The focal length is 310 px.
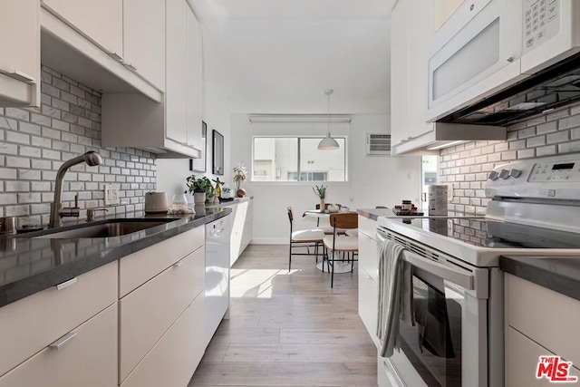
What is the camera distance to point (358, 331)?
7.47 feet

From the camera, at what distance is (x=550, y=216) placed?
1176 mm

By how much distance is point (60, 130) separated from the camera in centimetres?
148

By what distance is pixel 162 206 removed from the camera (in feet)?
6.61

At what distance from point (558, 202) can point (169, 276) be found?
5.13ft

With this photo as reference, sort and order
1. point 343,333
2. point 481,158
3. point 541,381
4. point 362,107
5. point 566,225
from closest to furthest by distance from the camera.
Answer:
1. point 541,381
2. point 566,225
3. point 481,158
4. point 343,333
5. point 362,107

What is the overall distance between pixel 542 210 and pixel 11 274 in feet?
5.44

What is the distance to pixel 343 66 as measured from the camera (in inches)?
146

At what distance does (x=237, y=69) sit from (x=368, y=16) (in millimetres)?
1786

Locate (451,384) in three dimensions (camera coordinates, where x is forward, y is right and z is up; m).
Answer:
(0.95, 0.50, -0.59)

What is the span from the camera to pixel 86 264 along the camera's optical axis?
72 cm

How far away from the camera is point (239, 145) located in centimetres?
595

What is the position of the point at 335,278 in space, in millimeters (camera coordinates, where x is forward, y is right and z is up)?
(3619, 543, -1011)

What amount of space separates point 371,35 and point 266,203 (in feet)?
12.2

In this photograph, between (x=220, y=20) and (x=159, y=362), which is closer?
(x=159, y=362)

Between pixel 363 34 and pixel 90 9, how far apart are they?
8.08 ft

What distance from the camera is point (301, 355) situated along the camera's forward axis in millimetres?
1951

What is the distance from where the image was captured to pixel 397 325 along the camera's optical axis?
1283 mm

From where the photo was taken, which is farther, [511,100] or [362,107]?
[362,107]

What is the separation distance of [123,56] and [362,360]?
2.13 meters

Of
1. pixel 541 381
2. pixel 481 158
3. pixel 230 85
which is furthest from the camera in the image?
pixel 230 85

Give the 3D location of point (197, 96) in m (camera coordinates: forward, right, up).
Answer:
(2.59, -0.79, 0.82)

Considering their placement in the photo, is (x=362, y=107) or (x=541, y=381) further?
(x=362, y=107)
